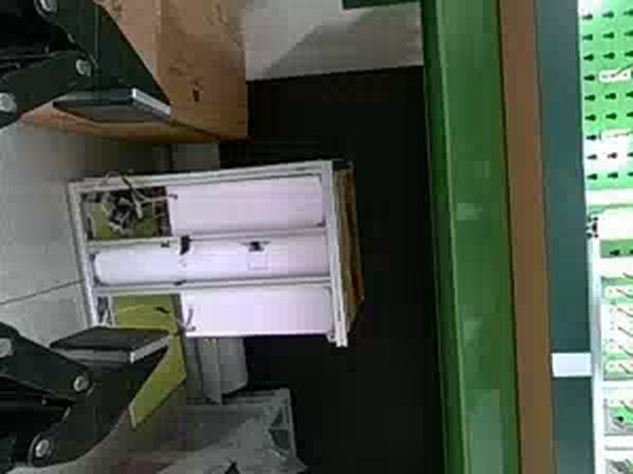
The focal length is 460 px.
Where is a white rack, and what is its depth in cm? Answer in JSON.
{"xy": [212, 257], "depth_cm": 91.2}
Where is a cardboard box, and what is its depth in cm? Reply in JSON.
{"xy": [202, 51], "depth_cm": 90.6}
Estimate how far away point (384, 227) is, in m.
1.26
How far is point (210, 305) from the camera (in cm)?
92.7
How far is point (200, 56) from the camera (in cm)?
89.2
